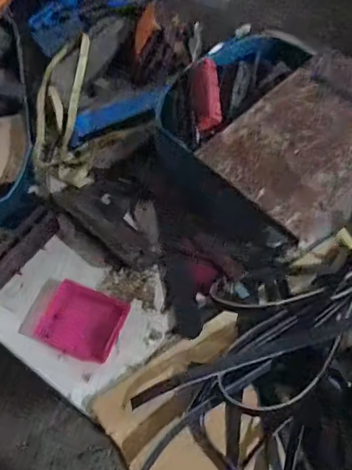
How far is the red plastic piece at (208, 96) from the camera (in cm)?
63.2
